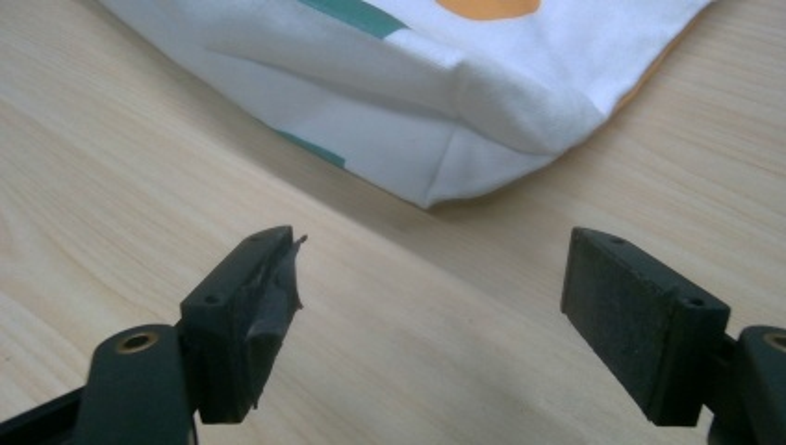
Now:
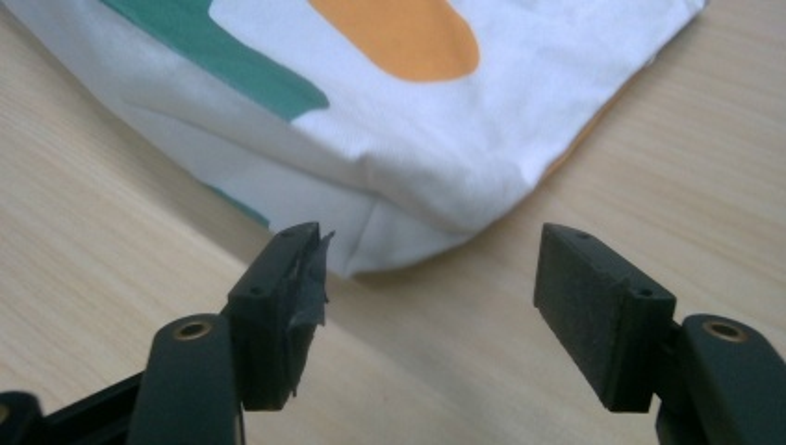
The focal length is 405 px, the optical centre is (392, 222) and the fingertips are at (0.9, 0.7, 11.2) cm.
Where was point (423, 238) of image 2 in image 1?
[503, 163]
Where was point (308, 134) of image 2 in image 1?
[402, 47]
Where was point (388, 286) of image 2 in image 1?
[461, 218]
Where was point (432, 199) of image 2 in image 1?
[519, 114]
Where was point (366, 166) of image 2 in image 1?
[461, 76]
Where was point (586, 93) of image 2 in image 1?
[653, 29]
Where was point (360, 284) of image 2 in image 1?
[434, 217]
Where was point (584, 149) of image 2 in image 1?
[651, 88]
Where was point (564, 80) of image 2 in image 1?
[629, 17]
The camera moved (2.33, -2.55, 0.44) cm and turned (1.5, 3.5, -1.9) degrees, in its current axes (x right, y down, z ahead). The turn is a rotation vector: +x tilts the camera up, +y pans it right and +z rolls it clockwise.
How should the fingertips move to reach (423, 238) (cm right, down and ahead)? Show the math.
Same point in image 1: (503, 163)
Lens distortion: small
Without the rotation = (503, 163) rotated by (-1.5, -3.5, 1.9) degrees = (478, 178)
Disparity in y = 178 - 238 = -60 px
Pixels from centre = 178 - 222 = -44 px
Depth = (focal length · move down - pixels from centre · move ahead) / disparity = (405 · (-2.55) - (-44) · 0.44) / (-60) = (-1032.75 - (-19.36)) / (-60) = -1013.39 / (-60) = 16.9 cm
Right of the camera = (x - centre x) · depth / focal length = (423 - 392) · 16.9 / 405 = 1.3 cm
Down from the camera = (y - centre y) · depth / focal length = (238 - 222) · 16.9 / 405 = 0.7 cm
From the fingertips = (right, down, depth) - fingertips = (1.3, 0.7, 16.9) - (0.9, 0.7, 11.2) = (0.4, 0.0, 5.7) cm
Between the fingers? no
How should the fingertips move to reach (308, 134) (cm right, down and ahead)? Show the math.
Same point in image 1: (402, 47)
Lens distortion: small
Without the rotation = (402, 47) rotated by (-1.5, -3.5, 1.9) degrees = (383, 59)
Disparity in x = 383 - 308 = 75 px
Pixels from centre = 383 - 392 = -9 px
Depth = (focal length · move right - pixels from centre · move ahead) / disparity = (405 · 2.33 - (-9) · 0.44) / 75 = (943.65 - (-3.96)) / 75 = 947.61 / 75 = 12.6 cm
Right of the camera = (x - centre x) · depth / focal length = (308 - 392) · 12.6 / 405 = -2.6 cm
Down from the camera = (y - centre y) · depth / focal length = (134 - 222) · 12.6 / 405 = -2.7 cm
From the fingertips = (right, down, depth) - fingertips = (-2.6, -2.7, 12.6) - (0.9, 0.7, 11.2) = (-3.5, -3.4, 1.4) cm
Between the fingers? no
